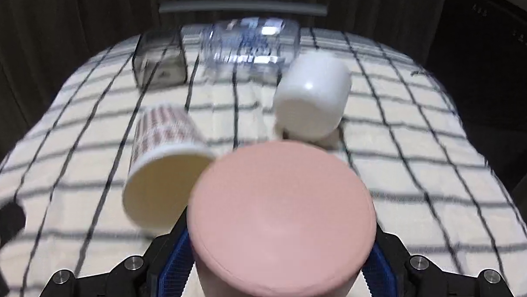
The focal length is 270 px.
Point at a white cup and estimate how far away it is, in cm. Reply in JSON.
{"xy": [311, 95], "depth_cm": 21.6}
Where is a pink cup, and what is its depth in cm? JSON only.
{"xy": [282, 221], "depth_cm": 7.6}
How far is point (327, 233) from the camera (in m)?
0.074
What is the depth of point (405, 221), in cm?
18.9
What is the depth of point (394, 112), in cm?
29.6
